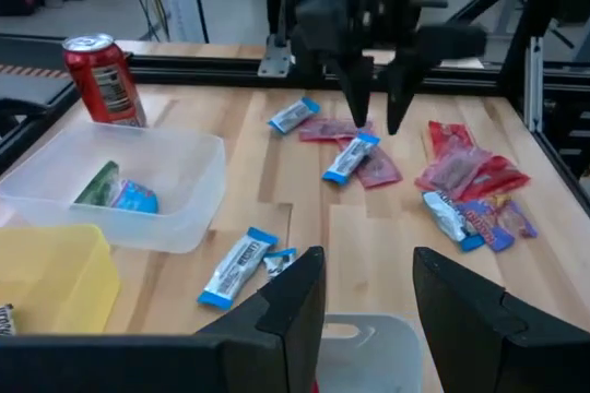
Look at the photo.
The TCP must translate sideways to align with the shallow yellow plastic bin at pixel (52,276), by twenty-eight centimetres to the left.
